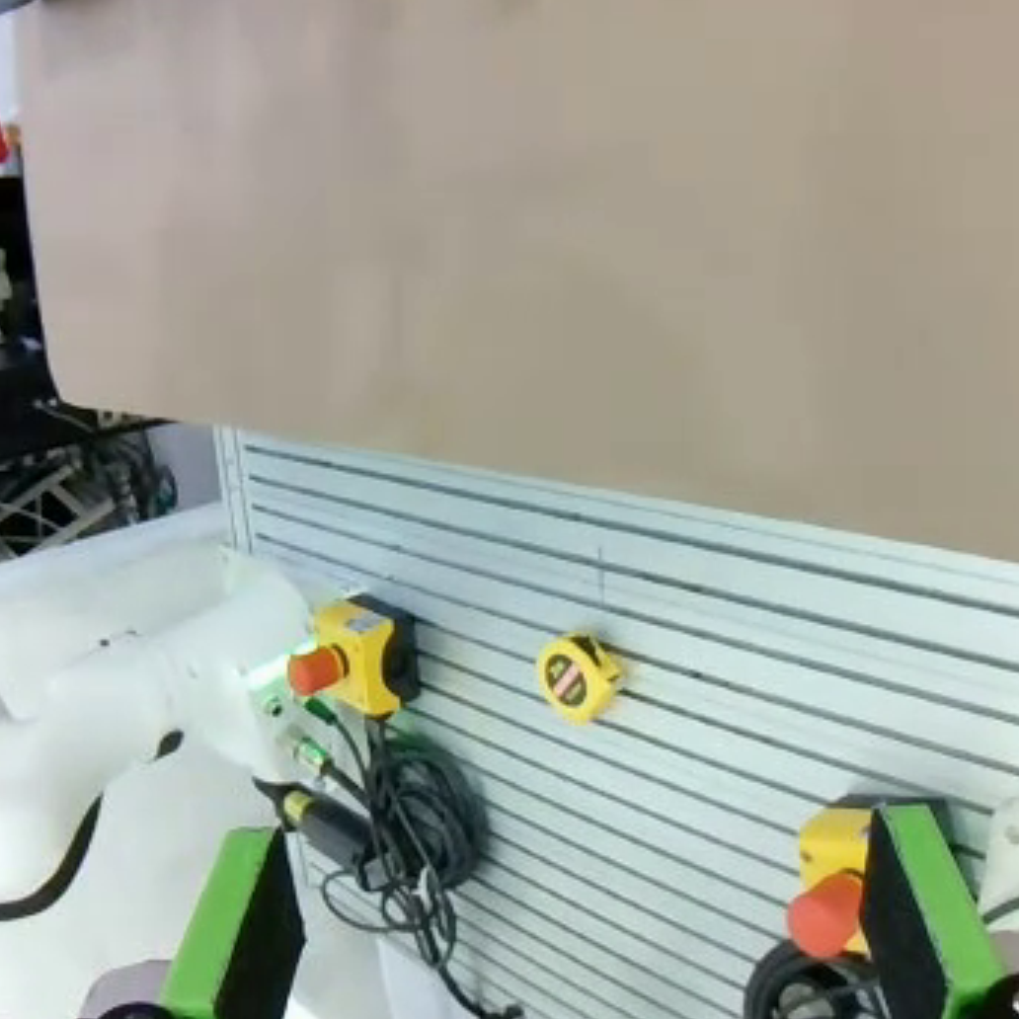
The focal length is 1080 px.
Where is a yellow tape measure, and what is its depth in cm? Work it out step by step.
Location: (579, 676)
Opposite edges: (547, 646), (605, 705)
Size in the image = sqrt((605 - 547)^2 + (705 - 646)^2) = 83 px
Physical size: about 5.9 cm
Depth = focal length * physical size / size in the image = 1080 * 5.9 / 83 = 76.8 cm
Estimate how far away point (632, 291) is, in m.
0.465
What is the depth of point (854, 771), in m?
0.617
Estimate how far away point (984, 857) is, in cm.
55.8
